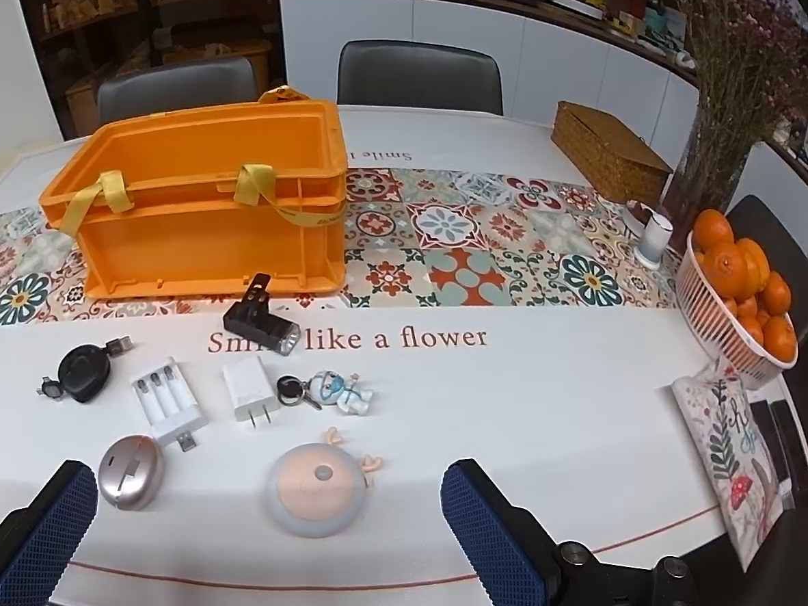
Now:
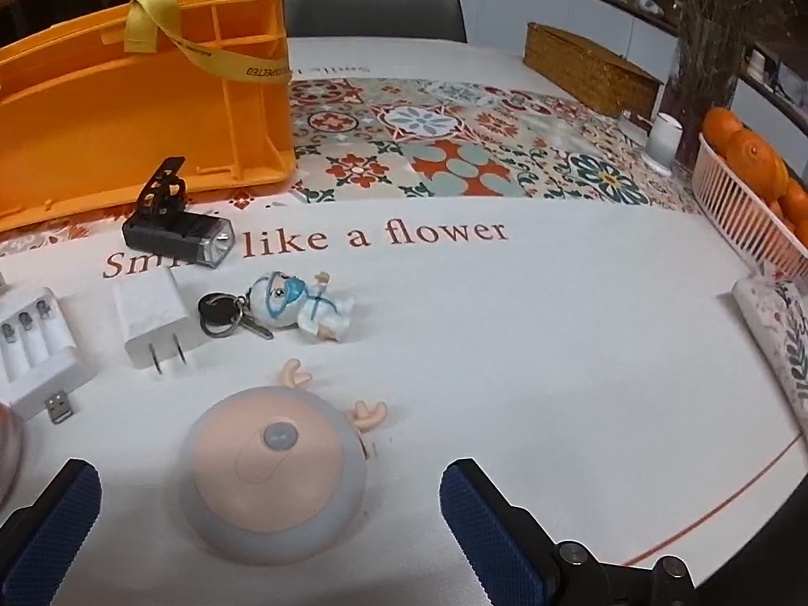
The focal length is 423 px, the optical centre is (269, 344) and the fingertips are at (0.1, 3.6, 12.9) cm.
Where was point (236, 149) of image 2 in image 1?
[304, 266]
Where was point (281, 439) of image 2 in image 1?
[324, 474]
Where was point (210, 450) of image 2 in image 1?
[287, 477]
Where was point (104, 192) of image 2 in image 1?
[202, 281]
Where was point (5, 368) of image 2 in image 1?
[144, 412]
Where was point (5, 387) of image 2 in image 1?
[147, 426]
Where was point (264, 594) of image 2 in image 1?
[307, 554]
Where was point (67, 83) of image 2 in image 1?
[187, 212]
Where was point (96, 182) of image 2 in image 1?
[196, 272]
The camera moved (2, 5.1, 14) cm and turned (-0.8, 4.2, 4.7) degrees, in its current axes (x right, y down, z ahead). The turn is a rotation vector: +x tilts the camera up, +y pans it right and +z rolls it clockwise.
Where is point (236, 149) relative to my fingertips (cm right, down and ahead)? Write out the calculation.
Match in image 1: (304, 266)
Lens distortion: too large to triangulate
Estimated depth ≈ 25.9 cm
Right of the camera ≈ -2.2 cm
Down from the camera ≈ -12.9 cm
From the fingertips = (right, down, depth) − fingertips = (-2.2, -12.9, 25.9) − (0.1, 3.6, 12.9) = (-2.3, -16.5, 13.0) cm
Between the fingers? no
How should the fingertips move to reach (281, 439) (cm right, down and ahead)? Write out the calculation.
Match in image 1: (324, 474)
Lens distortion: too large to triangulate
Estimated depth ≈ 14.5 cm
Right of the camera = (x − centre x) × depth ÷ focal length = (281 − 269) × 14.5 ÷ 423 = 0.4 cm
Down from the camera = (y − centre y) × depth ÷ focal length = (439 − 344) × 14.5 ÷ 423 = 3.3 cm
From the fingertips = (right, down, depth) − fingertips = (0.4, 3.3, 14.5) − (0.1, 3.6, 12.9) = (0.3, -0.3, 1.6) cm
Between the fingers? no
